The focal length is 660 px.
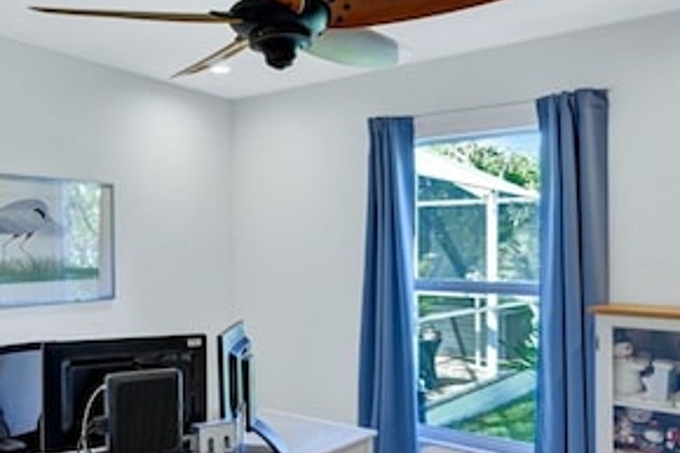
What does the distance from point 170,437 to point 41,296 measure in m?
1.43

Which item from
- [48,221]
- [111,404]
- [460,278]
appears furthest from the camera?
[460,278]

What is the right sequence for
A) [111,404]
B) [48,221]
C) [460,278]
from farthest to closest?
[460,278]
[48,221]
[111,404]

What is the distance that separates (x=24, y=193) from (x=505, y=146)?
247cm

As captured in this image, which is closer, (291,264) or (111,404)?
(111,404)

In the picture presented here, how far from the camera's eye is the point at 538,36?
350 cm

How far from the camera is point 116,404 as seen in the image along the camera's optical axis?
6.17 feet

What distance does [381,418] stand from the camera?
3.71m

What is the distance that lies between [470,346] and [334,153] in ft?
4.39

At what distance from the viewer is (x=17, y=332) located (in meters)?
2.94

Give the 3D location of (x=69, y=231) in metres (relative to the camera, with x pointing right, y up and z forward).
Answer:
(-1.41, -0.02, 3.22)

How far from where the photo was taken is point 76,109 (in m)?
3.32

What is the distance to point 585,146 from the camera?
334cm

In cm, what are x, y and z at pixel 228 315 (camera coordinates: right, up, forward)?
(-77, -61, 437)

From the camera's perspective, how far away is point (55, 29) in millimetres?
2897

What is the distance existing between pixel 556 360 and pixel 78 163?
2533 mm

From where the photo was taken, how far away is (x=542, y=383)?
334 centimetres

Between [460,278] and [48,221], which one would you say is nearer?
[48,221]

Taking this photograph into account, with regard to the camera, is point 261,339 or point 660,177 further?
point 261,339

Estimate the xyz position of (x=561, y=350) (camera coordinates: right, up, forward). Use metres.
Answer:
(0.96, -0.58, 3.30)

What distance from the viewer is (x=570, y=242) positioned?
3311mm

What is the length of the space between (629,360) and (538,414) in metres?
0.51

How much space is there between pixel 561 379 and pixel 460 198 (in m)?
1.07
